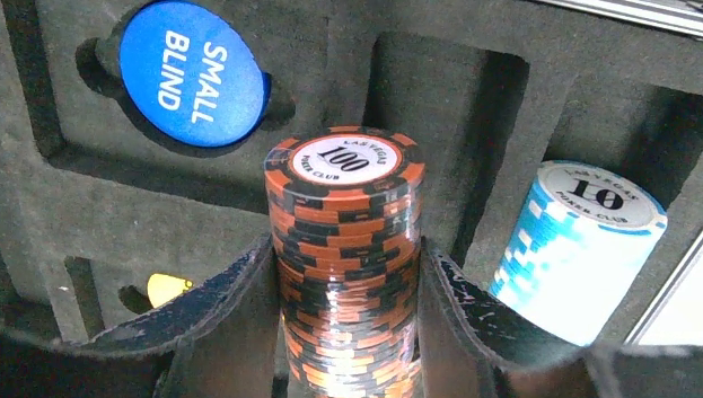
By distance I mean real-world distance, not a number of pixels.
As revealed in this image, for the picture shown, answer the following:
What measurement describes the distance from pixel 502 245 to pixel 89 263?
0.532ft

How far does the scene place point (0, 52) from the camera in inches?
5.63

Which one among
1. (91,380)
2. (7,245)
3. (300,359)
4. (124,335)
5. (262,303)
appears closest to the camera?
(91,380)

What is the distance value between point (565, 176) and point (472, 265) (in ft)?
0.133

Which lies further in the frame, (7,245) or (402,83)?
(7,245)

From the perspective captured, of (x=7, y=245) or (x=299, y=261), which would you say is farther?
(x=7, y=245)

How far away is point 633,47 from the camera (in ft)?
0.368

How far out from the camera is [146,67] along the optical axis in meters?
0.156

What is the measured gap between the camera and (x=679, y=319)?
221mm

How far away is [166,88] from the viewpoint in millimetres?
158

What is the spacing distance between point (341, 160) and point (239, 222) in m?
0.059

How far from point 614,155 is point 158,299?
192 millimetres

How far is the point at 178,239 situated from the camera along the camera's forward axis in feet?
0.563

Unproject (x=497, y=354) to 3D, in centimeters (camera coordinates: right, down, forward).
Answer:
(1.9, 2.0, 6.3)

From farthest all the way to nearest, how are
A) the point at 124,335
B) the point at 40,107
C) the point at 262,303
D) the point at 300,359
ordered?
the point at 40,107 > the point at 300,359 > the point at 262,303 > the point at 124,335

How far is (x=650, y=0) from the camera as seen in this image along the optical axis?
10.7 centimetres

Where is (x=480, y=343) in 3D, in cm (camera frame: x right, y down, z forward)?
(1.9, 2.1, 7.0)

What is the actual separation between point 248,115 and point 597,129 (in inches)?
4.33

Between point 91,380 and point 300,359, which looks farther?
point 300,359

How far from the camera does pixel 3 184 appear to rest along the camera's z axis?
0.664ft

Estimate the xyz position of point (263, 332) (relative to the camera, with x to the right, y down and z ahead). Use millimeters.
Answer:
(-19, 28, 106)

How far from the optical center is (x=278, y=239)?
12.1 centimetres

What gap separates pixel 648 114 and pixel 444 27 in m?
0.073
